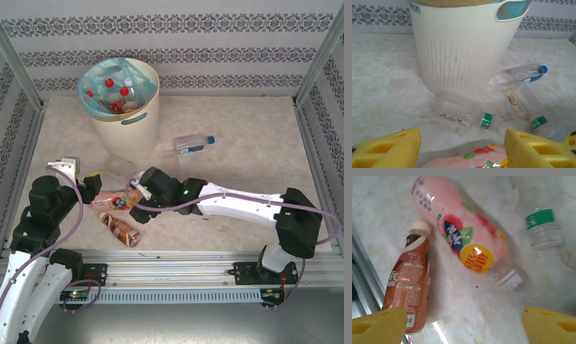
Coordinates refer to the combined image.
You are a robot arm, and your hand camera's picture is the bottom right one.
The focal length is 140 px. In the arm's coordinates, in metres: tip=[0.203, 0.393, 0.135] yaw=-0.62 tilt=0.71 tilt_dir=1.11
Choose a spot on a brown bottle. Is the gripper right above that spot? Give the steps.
Brown bottle: at (409, 288)
Going straight down, the gripper lands at: (475, 303)
Gap right in the image ~ -0.078 m
Gap up in the image ~ 0.021 m
Image right, in the arm's axes = (cos(yaw), sin(yaw)) = (cos(-0.62), sin(-0.62)) = (0.814, -0.581)
Image up, in the arm's axes = (-sin(yaw), cos(yaw)) = (0.581, 0.814)
Move = gap right * image right + gap up * image up = -0.078 * (0.814, -0.581) + 0.021 * (0.581, 0.814) = (-0.051, 0.062) m
Goal = tip + move = (0.203, 0.393) + (-0.051, 0.062) = (0.152, 0.455) m
Length of the move = sqrt((-0.051)**2 + 0.062**2) = 0.080 m
Lined up (within 0.02 m)? 0.080 >= 0.02, so no
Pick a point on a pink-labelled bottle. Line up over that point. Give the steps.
Pink-labelled bottle: at (464, 235)
Going straight down, the gripper lands at: (475, 303)
Gap right in the image ~ -0.007 m
Gap up in the image ~ 0.084 m
Image right, in the arm's axes = (cos(yaw), sin(yaw)) = (cos(-0.62), sin(-0.62)) = (0.814, -0.581)
Image up, in the arm's axes = (-sin(yaw), cos(yaw)) = (0.581, 0.814)
Move = gap right * image right + gap up * image up = -0.007 * (0.814, -0.581) + 0.084 * (0.581, 0.814) = (0.043, 0.072) m
Goal = tip + move = (0.203, 0.393) + (0.043, 0.072) = (0.246, 0.465) m
Length of the move = sqrt(0.043**2 + 0.072**2) = 0.084 m
Already lined up (within 0.02 m)? 0.084 >= 0.02, so no
